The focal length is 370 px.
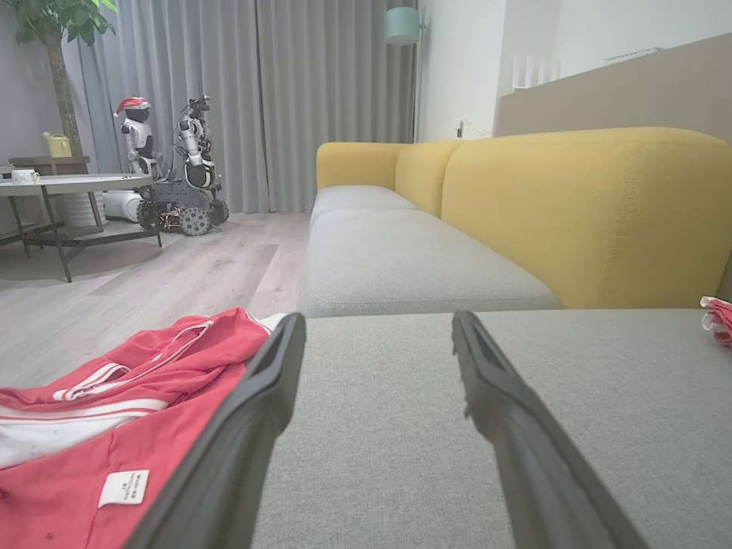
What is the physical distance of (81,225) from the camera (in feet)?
9.471

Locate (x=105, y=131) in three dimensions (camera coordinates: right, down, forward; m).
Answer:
(-2.392, -1.316, 3.469)

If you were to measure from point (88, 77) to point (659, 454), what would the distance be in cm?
448.1

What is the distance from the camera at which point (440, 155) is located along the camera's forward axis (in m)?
1.834

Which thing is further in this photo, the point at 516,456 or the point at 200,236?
the point at 200,236

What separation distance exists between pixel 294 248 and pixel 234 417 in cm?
246.1

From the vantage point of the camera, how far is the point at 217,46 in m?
3.379

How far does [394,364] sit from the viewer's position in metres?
0.424

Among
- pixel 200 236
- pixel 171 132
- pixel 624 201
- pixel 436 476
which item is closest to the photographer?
pixel 436 476

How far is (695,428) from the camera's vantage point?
32.0 cm

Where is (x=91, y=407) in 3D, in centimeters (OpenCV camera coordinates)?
(-23.8, 11.6, 31.8)

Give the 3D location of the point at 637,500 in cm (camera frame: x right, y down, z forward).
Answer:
(20.3, 16.8, 25.7)

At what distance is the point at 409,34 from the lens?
9.928 ft

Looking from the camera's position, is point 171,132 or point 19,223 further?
point 171,132

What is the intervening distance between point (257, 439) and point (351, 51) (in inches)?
157.75

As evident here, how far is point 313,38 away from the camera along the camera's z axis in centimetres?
343.6

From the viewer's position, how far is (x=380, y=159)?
2.915m

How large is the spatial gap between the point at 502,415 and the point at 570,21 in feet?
7.269

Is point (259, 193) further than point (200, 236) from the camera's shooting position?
Yes

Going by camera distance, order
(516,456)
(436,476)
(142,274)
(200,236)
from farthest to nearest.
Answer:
(200,236) → (142,274) → (436,476) → (516,456)

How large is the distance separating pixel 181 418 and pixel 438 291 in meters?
0.542

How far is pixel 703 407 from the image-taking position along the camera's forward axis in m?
0.347

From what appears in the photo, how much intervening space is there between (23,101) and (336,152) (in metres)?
2.235
